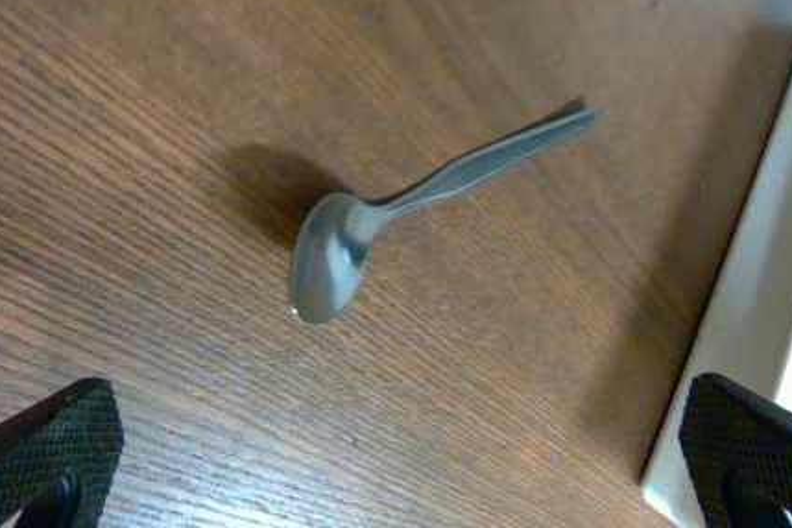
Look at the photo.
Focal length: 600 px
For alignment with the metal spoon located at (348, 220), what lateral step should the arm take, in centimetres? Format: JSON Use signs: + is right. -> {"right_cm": -1.3}
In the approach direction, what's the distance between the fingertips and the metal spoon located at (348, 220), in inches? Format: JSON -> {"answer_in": 2.3}
